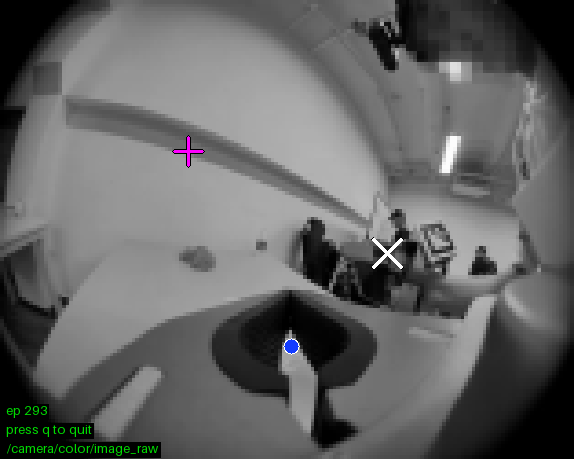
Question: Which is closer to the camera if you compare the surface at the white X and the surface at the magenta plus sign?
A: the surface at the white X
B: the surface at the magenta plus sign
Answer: A

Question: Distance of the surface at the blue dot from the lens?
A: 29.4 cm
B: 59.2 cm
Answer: A

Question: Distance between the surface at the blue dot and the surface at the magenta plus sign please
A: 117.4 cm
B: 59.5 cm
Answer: A

